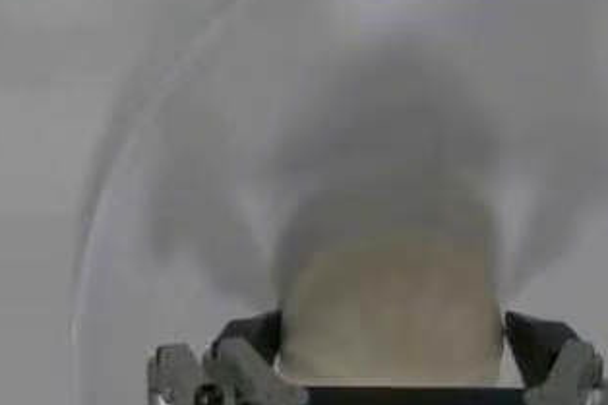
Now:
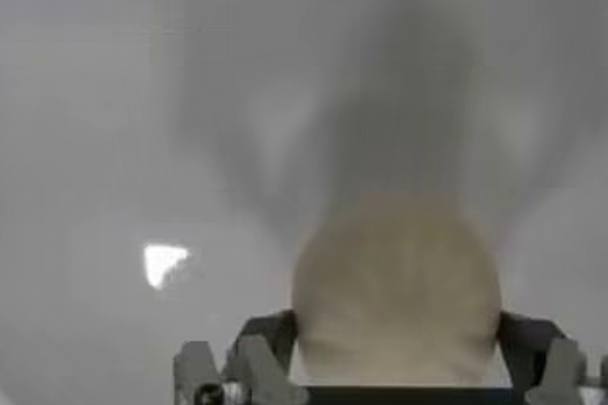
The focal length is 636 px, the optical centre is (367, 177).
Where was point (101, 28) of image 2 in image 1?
[281, 250]
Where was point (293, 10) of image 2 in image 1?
[475, 213]
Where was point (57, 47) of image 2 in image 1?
[237, 276]
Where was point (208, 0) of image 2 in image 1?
[388, 211]
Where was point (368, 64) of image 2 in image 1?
[554, 262]
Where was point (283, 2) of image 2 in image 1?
[465, 206]
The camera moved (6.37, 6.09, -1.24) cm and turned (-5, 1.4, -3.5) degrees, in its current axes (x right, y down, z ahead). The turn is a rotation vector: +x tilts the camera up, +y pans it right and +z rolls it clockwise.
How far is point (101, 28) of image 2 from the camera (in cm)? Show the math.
Same point in image 1: (281, 250)
Lens distortion: small
With the camera's turn undone = (281, 250) rotated by (5, -1.4, 3.5) degrees = (263, 189)
Shift in x = 263 - 101 = 162 px
Pixels from centre = 263 - 367 = -104 px
Depth = (focal length · move right - pixels from centre · move ahead) / shift = (636 · 6.37 - (-104) · (-1.24)) / 162 = (4051.32 - 128.96) / 162 = 3922.36 / 162 = 24.2 cm
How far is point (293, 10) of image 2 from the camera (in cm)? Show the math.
Same point in image 1: (475, 213)
Lens distortion: small
With the camera's turn undone = (475, 213) rotated by (5, -1.4, 3.5) degrees = (458, 163)
Shift in x = 458 - 293 = 165 px
Pixels from centre = 458 - 367 = 91 px
Depth = (focal length · move right - pixels from centre · move ahead) / shift = (636 · 6.37 - 91 · (-1.24)) / 165 = (4051.32 - (-112.84)) / 165 = 4164.16 / 165 = 25.2 cm
